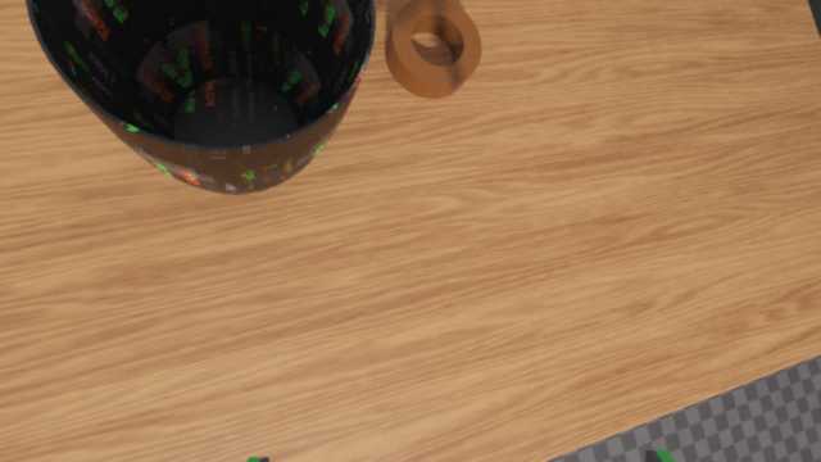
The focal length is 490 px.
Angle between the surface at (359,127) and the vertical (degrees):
90
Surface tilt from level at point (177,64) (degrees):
75
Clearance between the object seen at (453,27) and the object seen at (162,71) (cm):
5.7
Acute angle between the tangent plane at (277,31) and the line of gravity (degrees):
11
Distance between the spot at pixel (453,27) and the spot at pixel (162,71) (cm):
16.0
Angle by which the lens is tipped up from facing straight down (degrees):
19
